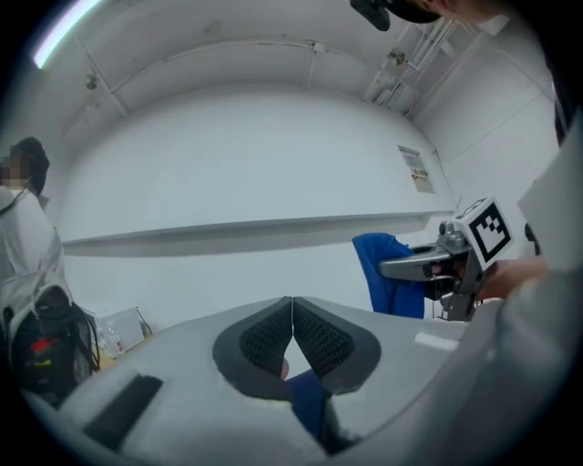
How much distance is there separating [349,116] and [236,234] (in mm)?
1426

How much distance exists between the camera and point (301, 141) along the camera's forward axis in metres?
0.849

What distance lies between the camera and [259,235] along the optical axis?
32.64 inches

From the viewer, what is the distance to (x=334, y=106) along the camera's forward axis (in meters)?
1.023

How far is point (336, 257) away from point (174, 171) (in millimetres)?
1208

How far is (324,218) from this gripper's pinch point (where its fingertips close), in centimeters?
71.0

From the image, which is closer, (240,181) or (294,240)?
(240,181)

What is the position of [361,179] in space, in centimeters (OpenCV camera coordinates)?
(47.4, -34.4, 85.2)

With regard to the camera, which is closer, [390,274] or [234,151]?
[390,274]

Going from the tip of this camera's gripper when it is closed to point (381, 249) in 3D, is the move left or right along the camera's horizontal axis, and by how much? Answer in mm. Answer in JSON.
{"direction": "right", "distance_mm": 125}

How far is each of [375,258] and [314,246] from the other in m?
0.684

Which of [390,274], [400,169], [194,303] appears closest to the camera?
[390,274]

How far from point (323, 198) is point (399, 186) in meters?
0.711

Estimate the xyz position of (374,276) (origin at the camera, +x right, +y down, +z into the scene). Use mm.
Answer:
(125, 70, 183)

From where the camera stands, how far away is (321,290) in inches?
32.00

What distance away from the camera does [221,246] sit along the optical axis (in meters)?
0.783

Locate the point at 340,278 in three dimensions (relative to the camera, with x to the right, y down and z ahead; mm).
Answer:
(317, 324, 844)

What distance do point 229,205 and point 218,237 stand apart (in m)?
0.234

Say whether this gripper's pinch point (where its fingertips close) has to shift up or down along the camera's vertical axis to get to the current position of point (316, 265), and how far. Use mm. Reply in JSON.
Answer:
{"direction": "down", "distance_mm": 172}

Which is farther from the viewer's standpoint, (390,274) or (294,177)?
(294,177)

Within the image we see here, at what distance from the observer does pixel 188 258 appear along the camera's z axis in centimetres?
73.7

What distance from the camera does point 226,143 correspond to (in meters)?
0.771

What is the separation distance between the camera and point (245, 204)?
710mm

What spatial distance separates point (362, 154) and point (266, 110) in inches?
32.72

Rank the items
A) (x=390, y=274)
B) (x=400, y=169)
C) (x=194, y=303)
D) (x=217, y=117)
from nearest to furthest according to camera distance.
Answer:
(x=390, y=274) < (x=194, y=303) < (x=217, y=117) < (x=400, y=169)

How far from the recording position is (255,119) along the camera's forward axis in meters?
0.845

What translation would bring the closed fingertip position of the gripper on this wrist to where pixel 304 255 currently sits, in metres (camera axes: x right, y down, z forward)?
(0.072, 0.107, 0.735)
